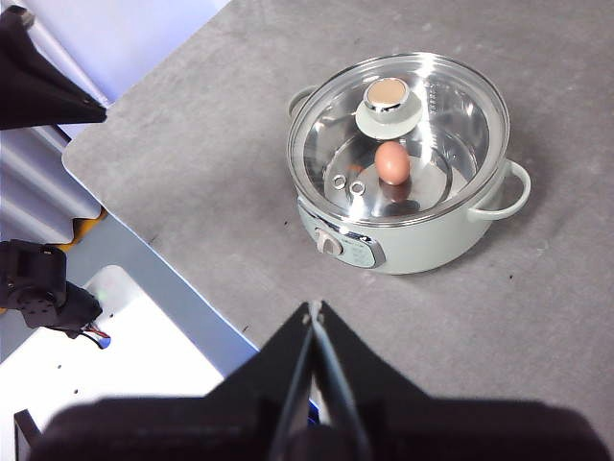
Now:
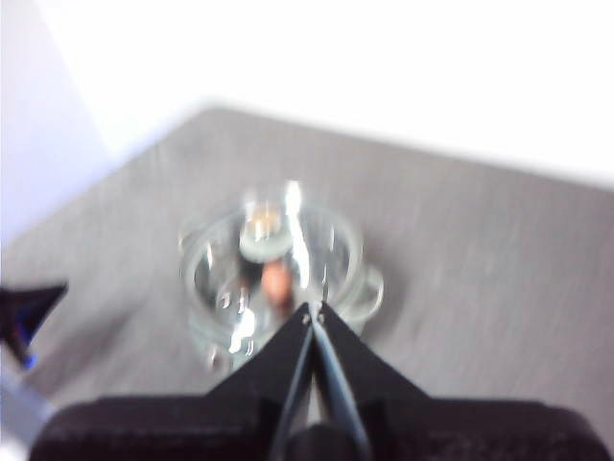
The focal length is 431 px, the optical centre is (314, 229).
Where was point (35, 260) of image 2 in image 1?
[148, 117]
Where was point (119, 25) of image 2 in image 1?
out of view
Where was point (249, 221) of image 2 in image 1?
[371, 87]
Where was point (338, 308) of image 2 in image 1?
[470, 201]
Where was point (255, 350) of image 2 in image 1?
[369, 238]
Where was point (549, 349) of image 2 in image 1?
out of view
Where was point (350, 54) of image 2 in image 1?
out of view
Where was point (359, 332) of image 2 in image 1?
[487, 224]
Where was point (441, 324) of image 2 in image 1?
[592, 221]
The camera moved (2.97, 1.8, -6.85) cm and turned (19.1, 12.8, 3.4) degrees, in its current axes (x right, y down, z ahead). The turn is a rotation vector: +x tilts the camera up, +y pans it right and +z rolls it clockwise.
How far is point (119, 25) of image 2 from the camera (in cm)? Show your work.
Match in image 1: out of view, so can't triangulate
Depth by eye ≈ 98.8 cm
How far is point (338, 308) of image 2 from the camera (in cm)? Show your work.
Match in image 1: (470, 201)
Lens distortion: small
Without the rotation = (470, 201) rotated by (-19.1, -12.8, -3.4) degrees = (372, 339)
Parallax in x = 372 − 338 = 34 px
Pixels from centre = 372 − 314 = 58 px
Depth = (focal length × move right − pixels from centre × move ahead) ÷ parallax = (431 × 2.97 − 58 × (-6.85)) ÷ 34 = (1280.07 − (-397.3)) ÷ 34 = 1677.37 ÷ 34 = 49.3 cm
